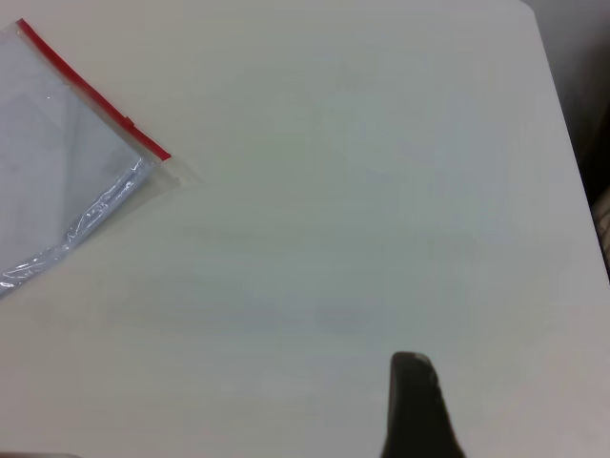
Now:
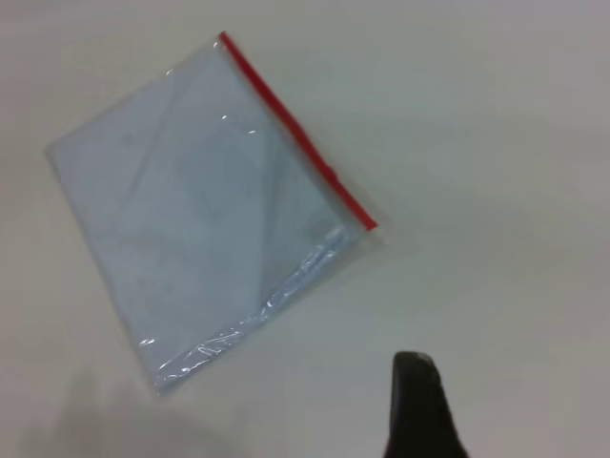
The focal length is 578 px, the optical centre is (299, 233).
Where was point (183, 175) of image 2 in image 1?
out of view
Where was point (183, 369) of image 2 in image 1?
out of view
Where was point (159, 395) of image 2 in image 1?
out of view
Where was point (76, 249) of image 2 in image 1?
out of view
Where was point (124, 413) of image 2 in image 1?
out of view
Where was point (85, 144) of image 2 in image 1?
out of view
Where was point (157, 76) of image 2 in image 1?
out of view
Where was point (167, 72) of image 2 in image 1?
out of view
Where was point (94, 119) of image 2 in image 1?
out of view
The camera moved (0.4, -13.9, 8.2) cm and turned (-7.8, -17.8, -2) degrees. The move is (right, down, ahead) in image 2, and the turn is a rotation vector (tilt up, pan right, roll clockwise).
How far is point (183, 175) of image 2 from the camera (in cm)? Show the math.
Same point in image 1: out of view, so can't triangulate
Depth ≈ 55.9 cm
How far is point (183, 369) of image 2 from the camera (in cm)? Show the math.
Same point in image 1: out of view, so can't triangulate
Depth ≈ 47.9 cm
